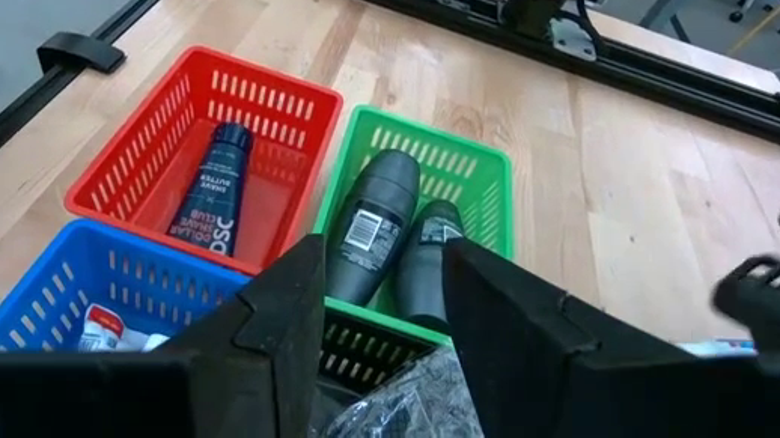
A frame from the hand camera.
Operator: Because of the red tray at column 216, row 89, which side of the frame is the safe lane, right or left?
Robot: right
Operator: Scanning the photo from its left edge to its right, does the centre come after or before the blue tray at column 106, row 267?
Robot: after
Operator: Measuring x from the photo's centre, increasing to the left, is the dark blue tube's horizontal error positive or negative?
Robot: positive
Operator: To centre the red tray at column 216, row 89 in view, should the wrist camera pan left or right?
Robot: left
